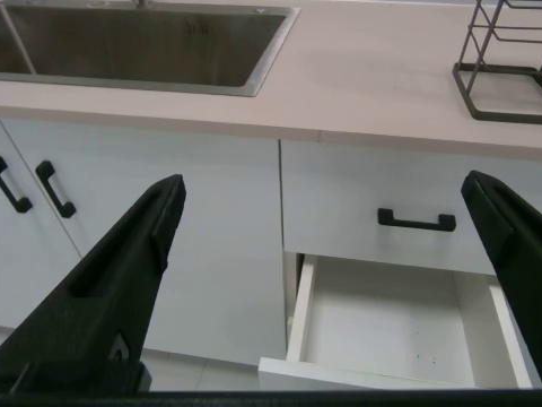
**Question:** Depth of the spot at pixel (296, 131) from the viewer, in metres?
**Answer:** Around 0.421 metres

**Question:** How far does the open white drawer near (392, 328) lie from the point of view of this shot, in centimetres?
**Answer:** Around 66.3 centimetres

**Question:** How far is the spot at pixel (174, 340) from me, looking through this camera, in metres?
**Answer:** Around 0.853 metres

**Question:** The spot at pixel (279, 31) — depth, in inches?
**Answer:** Around 26.7 inches

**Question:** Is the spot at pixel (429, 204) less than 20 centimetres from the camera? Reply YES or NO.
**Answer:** NO

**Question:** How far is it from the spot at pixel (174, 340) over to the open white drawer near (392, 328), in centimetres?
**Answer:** Around 48.8 centimetres

